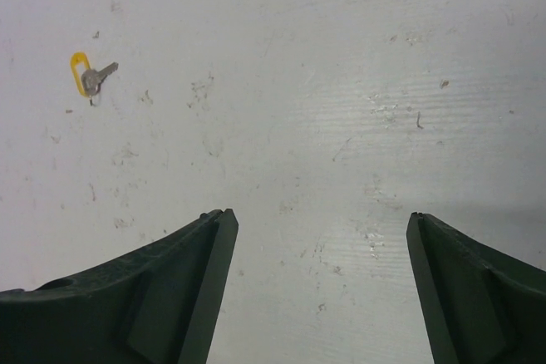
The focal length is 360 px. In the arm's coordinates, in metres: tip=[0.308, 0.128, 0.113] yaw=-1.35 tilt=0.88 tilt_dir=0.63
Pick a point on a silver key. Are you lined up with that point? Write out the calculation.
Silver key: pixel (93, 76)
Spot straight below the gripper: (392, 186)
Offset right in the picture ≈ -0.315 m
Offset up in the picture ≈ 0.098 m
Picture right, in the arm's axes = (cos(yaw), sin(yaw)) = (cos(-1.35), sin(-1.35)) = (0.219, -0.976)
Picture up, in the arm's axes = (-sin(yaw), cos(yaw)) = (0.976, 0.219)
Move = offset right × picture right + offset up × picture up = -0.315 × (0.219, -0.976) + 0.098 × (0.976, 0.219) = (0.027, 0.329) m
New position = tip + move = (0.308, 0.128) + (0.027, 0.329) = (0.335, 0.457) m
Distance to move = √(0.027² + 0.329²) = 0.330 m
Lined up (within 0.02 m)? 0.330 ≥ 0.02, so no
